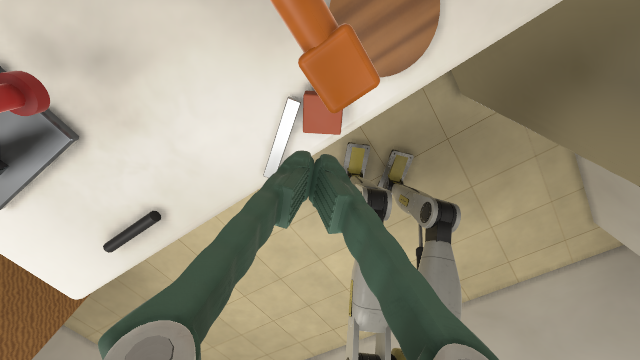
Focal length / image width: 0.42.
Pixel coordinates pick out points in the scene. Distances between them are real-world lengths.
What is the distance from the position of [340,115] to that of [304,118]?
0.036m

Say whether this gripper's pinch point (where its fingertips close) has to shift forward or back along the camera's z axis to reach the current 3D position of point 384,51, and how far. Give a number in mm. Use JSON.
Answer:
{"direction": "forward", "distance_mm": 89}

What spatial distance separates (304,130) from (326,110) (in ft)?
0.101

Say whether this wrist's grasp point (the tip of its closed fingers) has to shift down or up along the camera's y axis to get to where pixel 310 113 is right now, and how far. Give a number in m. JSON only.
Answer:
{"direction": "up", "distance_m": 0.063}

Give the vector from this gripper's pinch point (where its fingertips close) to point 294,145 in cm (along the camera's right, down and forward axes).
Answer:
(-2.4, -3.6, 14.2)

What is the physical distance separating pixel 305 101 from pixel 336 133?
0.045 meters

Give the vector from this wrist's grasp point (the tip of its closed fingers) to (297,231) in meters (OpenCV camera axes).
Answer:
(-0.119, 0.289, 1.370)

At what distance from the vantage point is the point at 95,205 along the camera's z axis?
36.9 cm

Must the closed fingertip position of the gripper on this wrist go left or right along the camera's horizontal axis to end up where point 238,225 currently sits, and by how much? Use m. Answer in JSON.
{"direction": "left", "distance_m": 0.026}

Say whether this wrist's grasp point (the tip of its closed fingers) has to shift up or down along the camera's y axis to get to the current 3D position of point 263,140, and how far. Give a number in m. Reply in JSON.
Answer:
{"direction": "up", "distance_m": 0.042}

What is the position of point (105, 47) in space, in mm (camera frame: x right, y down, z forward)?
(-212, -131, 275)

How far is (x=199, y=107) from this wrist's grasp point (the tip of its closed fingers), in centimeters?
19.1

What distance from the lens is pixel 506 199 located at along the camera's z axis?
1.404 m

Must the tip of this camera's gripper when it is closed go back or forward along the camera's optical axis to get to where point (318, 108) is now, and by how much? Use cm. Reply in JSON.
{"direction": "forward", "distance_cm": 10.1}

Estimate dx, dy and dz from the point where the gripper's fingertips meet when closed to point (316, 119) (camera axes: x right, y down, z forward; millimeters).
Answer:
(2, -58, 106)

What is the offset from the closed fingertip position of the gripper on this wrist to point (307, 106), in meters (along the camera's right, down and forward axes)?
(-0.007, -0.070, 0.100)

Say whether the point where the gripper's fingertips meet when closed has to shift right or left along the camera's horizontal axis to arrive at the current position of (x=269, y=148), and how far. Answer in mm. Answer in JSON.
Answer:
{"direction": "left", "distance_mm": 53}

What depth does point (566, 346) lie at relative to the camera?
1.345 metres

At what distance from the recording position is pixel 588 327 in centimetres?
135.0

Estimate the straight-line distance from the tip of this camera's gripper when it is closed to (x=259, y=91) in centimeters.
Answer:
15.6
